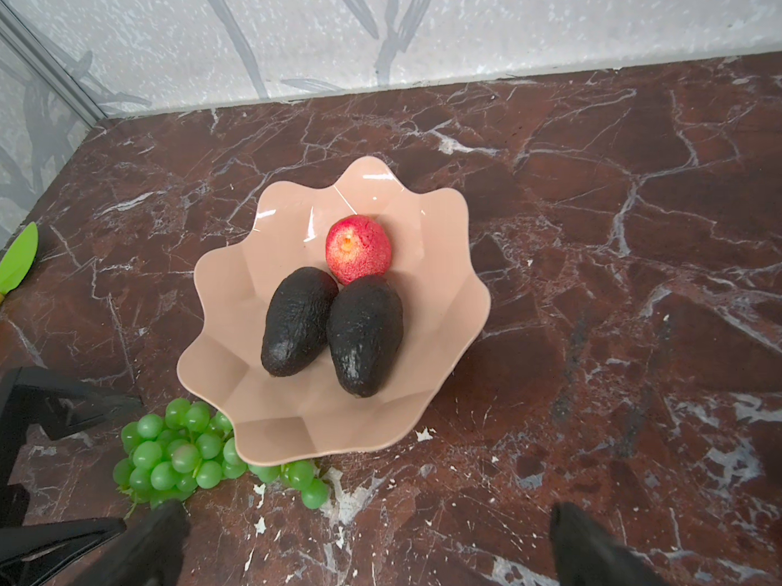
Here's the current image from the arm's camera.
Q1. Tell me the sideways distance I'd have to cover to line up with the blackish avocado located at (300, 307).
A. right by 4.6 cm
B. left by 4.6 cm
A1. B

Q2. How far is it, along the gripper's heading, from the fingertips to the small red apple?
A. 23.4 cm
B. 10.7 cm
C. 51.2 cm
D. 4.9 cm
A2. A

Q3. How close are the fingertips to the bowl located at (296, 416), distance-wise?
A. 125.1 cm
B. 20.9 cm
C. 68.9 cm
D. 38.0 cm
A3. B

Q4. how much further does the gripper need to advance to be level with the blackish avocado located at (300, 307)
A. 45.6 cm
B. 20.6 cm
C. 30.6 cm
D. 67.8 cm
A4. B

